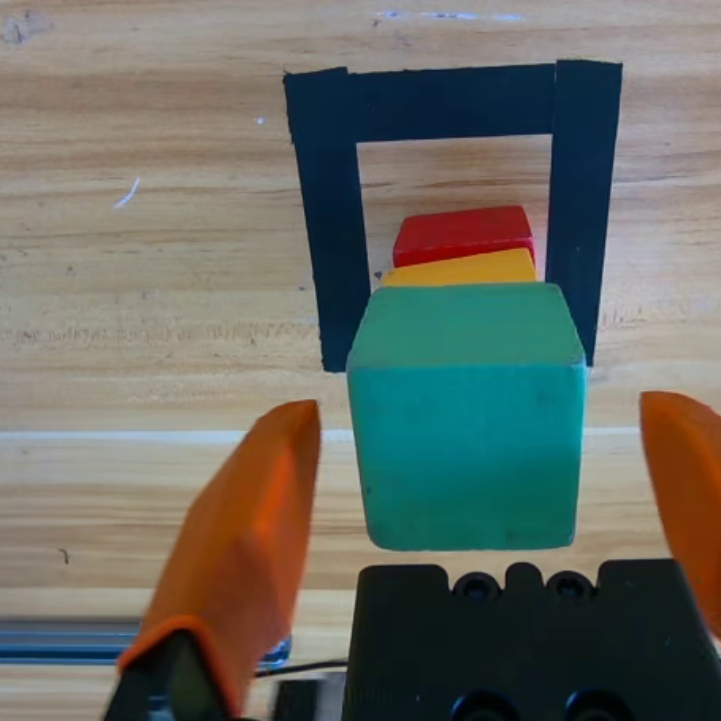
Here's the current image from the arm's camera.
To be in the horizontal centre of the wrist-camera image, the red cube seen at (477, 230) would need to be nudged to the left.
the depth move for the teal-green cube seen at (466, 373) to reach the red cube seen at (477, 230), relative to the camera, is farther
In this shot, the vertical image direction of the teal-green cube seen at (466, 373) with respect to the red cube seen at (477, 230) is down.
